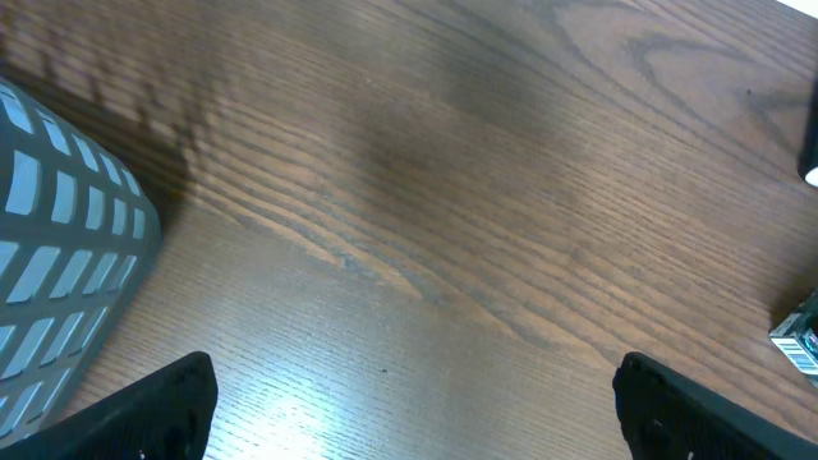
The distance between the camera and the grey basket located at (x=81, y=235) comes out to 185 millimetres.
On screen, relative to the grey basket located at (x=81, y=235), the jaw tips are lower.
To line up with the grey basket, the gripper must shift left.
